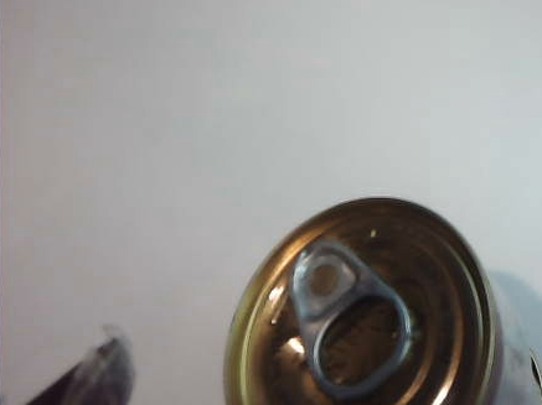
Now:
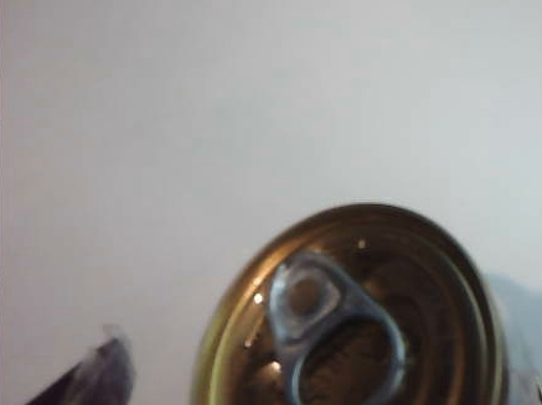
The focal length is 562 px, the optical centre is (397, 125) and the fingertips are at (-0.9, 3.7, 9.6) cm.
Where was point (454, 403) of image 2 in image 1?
[454, 369]
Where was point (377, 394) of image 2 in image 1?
[388, 362]
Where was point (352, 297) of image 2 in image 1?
[365, 279]
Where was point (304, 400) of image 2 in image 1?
[324, 368]
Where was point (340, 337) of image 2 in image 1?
[355, 314]
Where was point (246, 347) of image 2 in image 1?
[272, 324]
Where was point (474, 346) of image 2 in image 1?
[472, 320]
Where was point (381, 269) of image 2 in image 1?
[390, 255]
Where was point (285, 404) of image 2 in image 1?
[308, 372]
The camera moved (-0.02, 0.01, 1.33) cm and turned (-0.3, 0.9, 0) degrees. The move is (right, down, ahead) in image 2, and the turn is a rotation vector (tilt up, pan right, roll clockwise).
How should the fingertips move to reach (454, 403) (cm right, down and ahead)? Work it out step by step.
In image 1: (454, 369)
Lens distortion: small
With the camera's turn undone = (454, 369) rotated by (0.3, -0.9, 0) degrees = (445, 365)
Shift in y = 365 - 403 = -38 px
Pixels from centre = 365 - 125 = 240 px
Depth = (focal length · move down - pixels from centre · move ahead) / shift = (562 · 0.01 - 240 · 1.33) / (-38) = (5.62 - 319.2) / (-38) = -313.58 / (-38) = 8.3 cm
Right of the camera = (x - centre x) · depth / focal length = (454 - 397) · 8.3 / 562 = 0.8 cm
Down from the camera = (y - centre y) · depth / focal length = (403 - 125) · 8.3 / 562 = 4.1 cm
Offset = (right, down, depth) - fingertips = (0.8, 4.1, 8.3) - (-0.9, 3.7, 9.6) = (1.7, 0.4, -1.3) cm
If I closed now, would that point be between the fingertips? yes
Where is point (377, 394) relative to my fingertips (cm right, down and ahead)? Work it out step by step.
In image 1: (388, 362)
Lens distortion: small
With the camera's turn undone = (388, 362) rotated by (0.3, -0.9, 0) degrees = (379, 359)
Shift in y = 359 - 394 = -35 px
Pixels from centre = 359 - 125 = 234 px
Depth = (focal length · move down - pixels from centre · move ahead) / shift = (562 · 0.01 - 234 · 1.33) / (-35) = (5.62 - 311.22) / (-35) = -305.6 / (-35) = 8.7 cm
Right of the camera = (x - centre x) · depth / focal length = (377 - 397) · 8.7 / 562 = -0.3 cm
Down from the camera = (y - centre y) · depth / focal length = (394 - 125) · 8.7 / 562 = 4.2 cm
Offset = (right, down, depth) - fingertips = (-0.3, 4.2, 8.7) - (-0.9, 3.7, 9.6) = (0.6, 0.5, -0.9) cm
If I closed now, would that point be between the fingertips? yes
